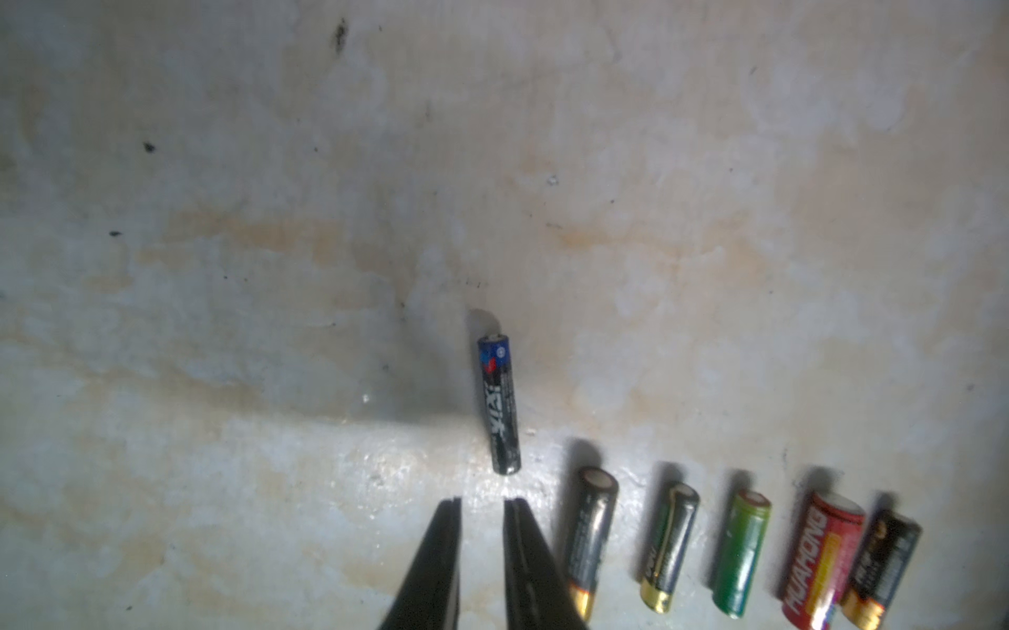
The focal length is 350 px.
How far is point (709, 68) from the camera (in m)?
0.107
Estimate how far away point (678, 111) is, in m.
0.108
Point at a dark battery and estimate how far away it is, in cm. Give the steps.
Location: (495, 353)
Edge pixels: (492, 335), (510, 474)
Apparent size = √((510 − 492)² + (474 − 335)²) = 140 px
Real size ≈ 4.6 cm
Depth = focal length × real size ÷ apparent size = 350 × 4.6 ÷ 140 = 11.5 cm
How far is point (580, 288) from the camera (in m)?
0.114
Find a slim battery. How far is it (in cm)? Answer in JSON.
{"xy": [681, 500], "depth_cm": 11.9}
